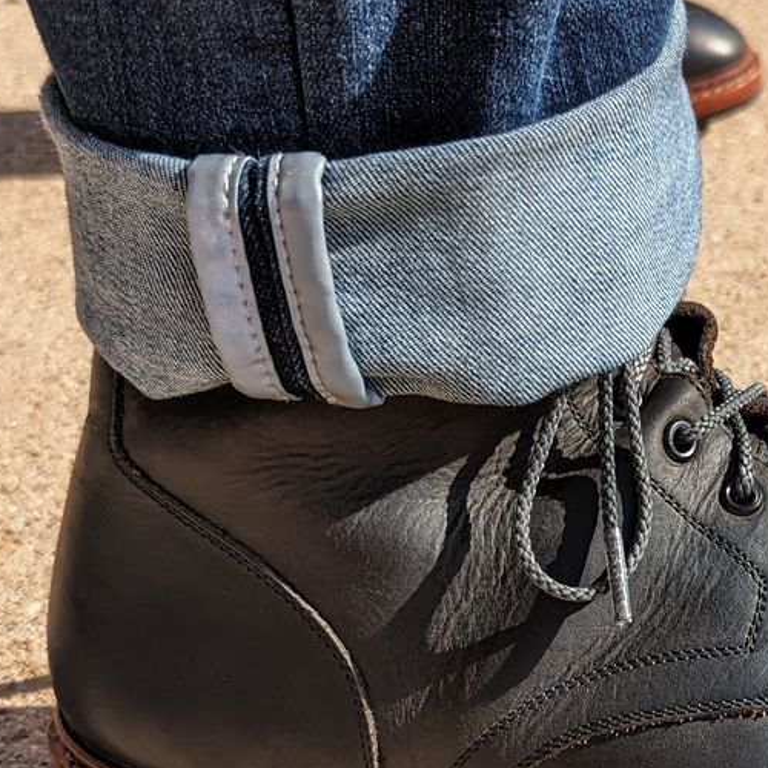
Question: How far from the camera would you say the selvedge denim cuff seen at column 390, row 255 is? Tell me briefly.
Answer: Depth: 48.4 centimetres.

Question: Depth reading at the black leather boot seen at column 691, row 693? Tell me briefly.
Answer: About 53.7 centimetres.

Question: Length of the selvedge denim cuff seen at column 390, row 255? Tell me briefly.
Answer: Estimated 12.2 centimetres.

